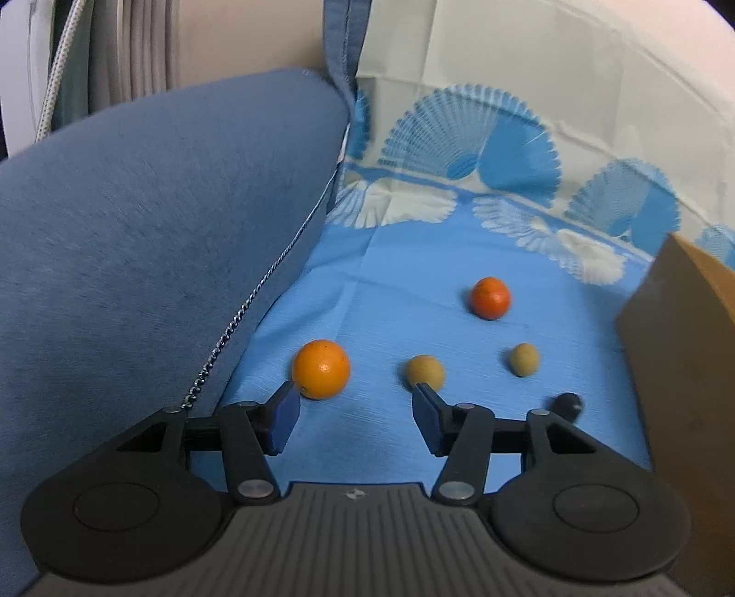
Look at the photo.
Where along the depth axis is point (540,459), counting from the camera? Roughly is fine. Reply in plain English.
Point (540,459) appears at a camera distance of 6cm.
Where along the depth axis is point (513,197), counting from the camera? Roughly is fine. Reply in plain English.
Point (513,197) appears at a camera distance of 46cm.
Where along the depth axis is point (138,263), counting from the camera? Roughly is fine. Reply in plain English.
Point (138,263) appears at a camera distance of 12cm.
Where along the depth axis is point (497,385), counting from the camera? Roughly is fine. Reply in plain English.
Point (497,385) appears at a camera distance of 25cm.
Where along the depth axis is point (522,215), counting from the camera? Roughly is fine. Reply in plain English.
Point (522,215) appears at a camera distance of 47cm.
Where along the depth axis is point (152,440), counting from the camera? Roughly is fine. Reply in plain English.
Point (152,440) appears at a camera distance of 8cm.
